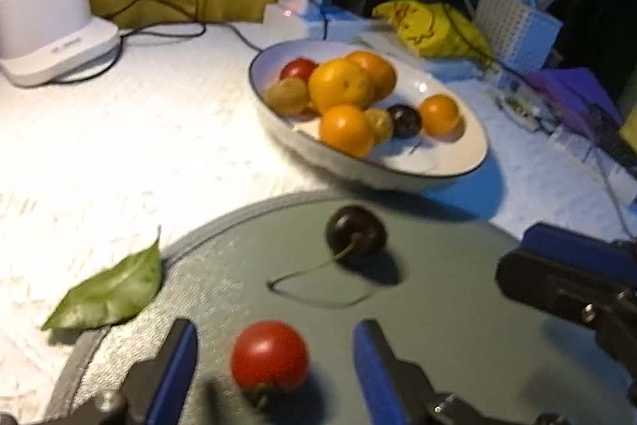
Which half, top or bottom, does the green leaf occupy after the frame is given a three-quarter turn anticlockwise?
top
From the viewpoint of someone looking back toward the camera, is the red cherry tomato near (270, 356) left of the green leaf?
yes
